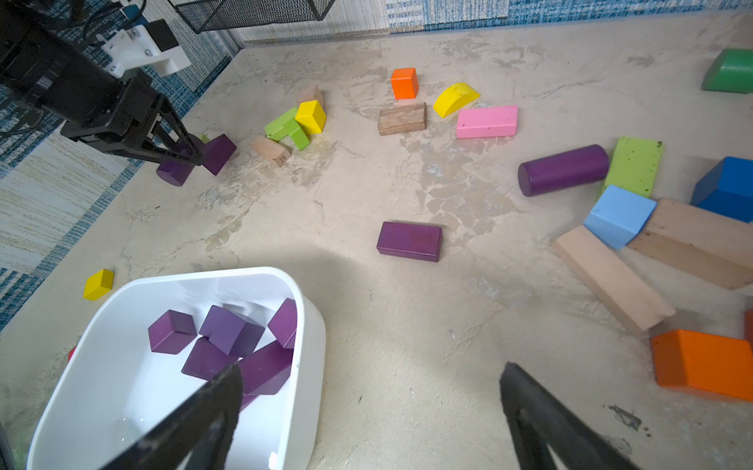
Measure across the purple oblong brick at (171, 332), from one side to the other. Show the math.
Physical size ≈ 3.9 cm
Edges: (158, 318), (184, 347)
Size in pixels = √((184 − 158)² + (347 − 318)²) = 39 px
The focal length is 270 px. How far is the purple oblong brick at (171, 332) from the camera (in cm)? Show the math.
Distance = focal length × physical size ÷ size in pixels = 270 × 3.9 ÷ 39 = 27.0 cm
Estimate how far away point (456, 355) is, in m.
0.212
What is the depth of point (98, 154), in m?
0.524
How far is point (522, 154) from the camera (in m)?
0.273
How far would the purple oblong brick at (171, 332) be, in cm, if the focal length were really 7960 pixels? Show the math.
Distance = focal length × physical size ÷ size in pixels = 7960 × 3.9 ÷ 39 = 796.0 cm
